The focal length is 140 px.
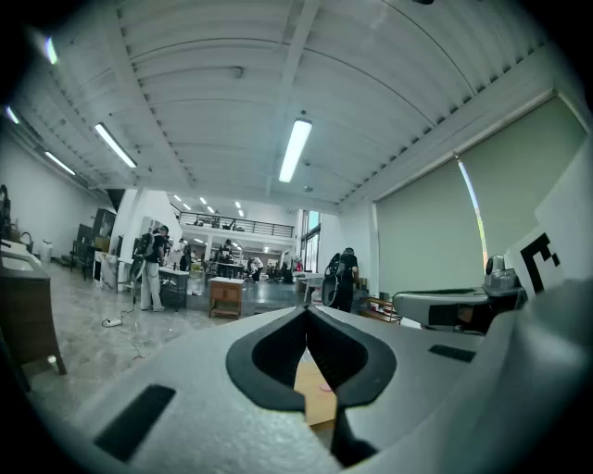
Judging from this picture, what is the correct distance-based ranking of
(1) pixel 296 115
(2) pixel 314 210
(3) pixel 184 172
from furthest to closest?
1. (2) pixel 314 210
2. (3) pixel 184 172
3. (1) pixel 296 115

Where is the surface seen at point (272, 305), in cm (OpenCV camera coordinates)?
(-63.7, 149.6, 284.1)

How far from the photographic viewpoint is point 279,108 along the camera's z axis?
1.23 metres

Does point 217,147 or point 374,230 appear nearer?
point 217,147

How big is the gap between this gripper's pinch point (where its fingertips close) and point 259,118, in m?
2.09

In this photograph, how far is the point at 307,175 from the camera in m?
2.58

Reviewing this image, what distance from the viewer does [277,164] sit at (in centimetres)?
225.6

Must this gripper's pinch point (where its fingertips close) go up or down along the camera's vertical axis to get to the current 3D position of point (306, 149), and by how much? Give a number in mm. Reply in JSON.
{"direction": "up", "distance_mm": 1390}

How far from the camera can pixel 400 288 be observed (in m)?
1.97

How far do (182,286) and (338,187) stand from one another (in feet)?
12.84

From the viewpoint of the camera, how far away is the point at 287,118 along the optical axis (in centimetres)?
143.3

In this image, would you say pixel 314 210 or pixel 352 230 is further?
pixel 314 210

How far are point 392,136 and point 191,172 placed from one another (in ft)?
12.20

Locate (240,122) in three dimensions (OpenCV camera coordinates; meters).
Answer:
(-0.806, -1.499, 1.449)

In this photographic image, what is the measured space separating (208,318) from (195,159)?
2948 mm

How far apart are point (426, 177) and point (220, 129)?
3.10m

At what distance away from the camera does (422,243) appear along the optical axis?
1.73 meters

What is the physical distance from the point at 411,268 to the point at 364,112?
2.26m

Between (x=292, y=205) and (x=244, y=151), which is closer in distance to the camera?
(x=244, y=151)

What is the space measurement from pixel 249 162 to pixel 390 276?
3.21m

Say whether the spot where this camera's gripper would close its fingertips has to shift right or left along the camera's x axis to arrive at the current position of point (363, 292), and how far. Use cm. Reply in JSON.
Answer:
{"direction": "right", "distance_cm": 105.9}

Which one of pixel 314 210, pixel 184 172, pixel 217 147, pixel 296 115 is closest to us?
pixel 296 115

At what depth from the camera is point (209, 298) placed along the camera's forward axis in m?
2.21

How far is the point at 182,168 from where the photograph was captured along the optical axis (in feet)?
7.13

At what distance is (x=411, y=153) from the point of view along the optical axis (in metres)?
1.56

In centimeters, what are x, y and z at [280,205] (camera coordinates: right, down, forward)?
(-52.6, -77.3, 330.1)

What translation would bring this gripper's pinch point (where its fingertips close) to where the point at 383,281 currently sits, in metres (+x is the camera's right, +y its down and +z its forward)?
(1.484, 0.775, 2.223)
